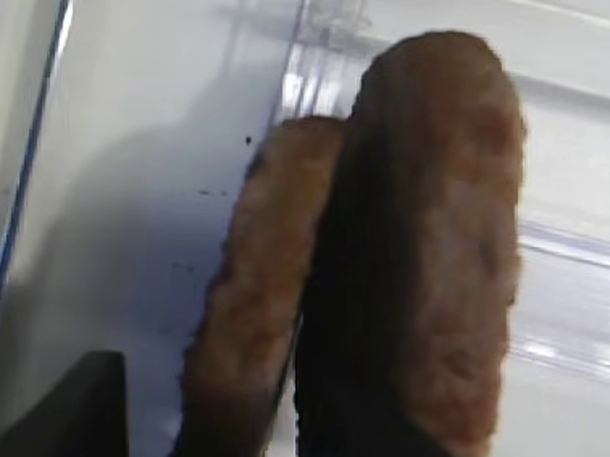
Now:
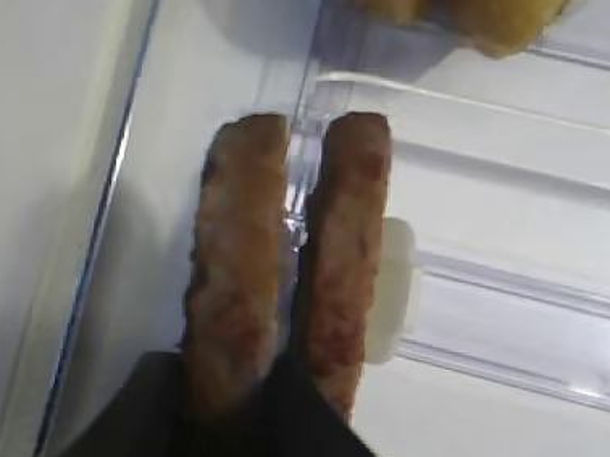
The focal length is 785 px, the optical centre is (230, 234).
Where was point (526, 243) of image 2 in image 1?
[591, 191]
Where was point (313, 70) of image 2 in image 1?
out of view
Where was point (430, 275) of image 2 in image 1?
hidden
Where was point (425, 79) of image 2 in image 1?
out of view
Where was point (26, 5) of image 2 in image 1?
out of view
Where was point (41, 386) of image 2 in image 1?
out of view
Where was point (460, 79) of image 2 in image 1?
out of view
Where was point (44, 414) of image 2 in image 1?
out of view
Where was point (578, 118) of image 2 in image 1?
out of view
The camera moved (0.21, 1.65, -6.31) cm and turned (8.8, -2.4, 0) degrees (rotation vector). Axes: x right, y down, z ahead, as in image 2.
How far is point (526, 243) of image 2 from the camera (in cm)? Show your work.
In image 1: (591, 191)
Lens distortion: small
Corrected for the turn = (591, 191) rotated by (-8.8, 2.4, 0) degrees = (633, 312)
Disparity in x = 633 - 526 = 107 px
Pixels from centre = 633 - 230 = 403 px
Depth = (focal length × move right - pixels from centre × move ahead) / disparity = (785 × 0.21 - 403 × (-6.31)) / 107 = (164.85 - (-2542.93)) / 107 = 2707.78 / 107 = 25.3 cm
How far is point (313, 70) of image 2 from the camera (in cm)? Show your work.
In image 1: out of view, so can't triangulate
Depth ≈ 26.4 cm
